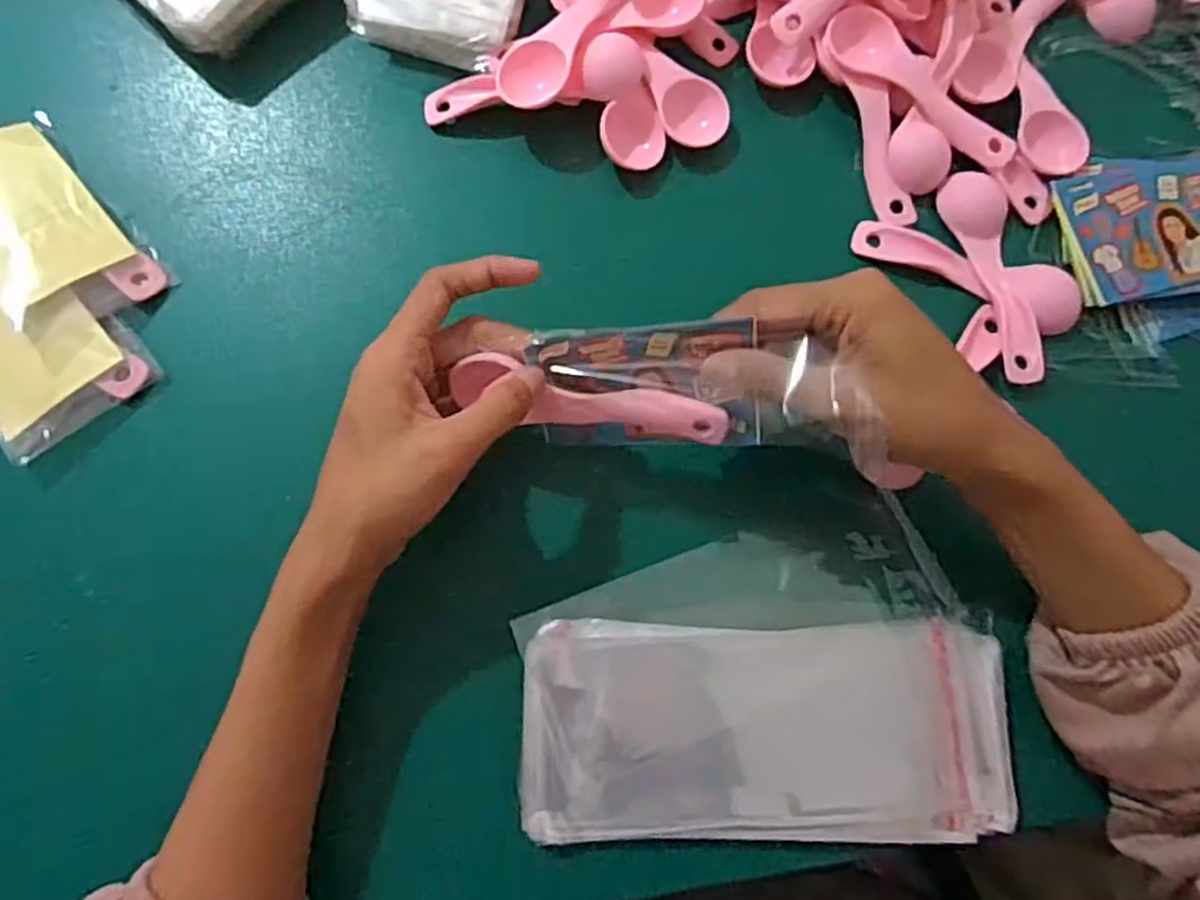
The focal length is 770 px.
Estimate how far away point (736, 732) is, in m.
0.310
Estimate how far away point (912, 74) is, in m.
0.386
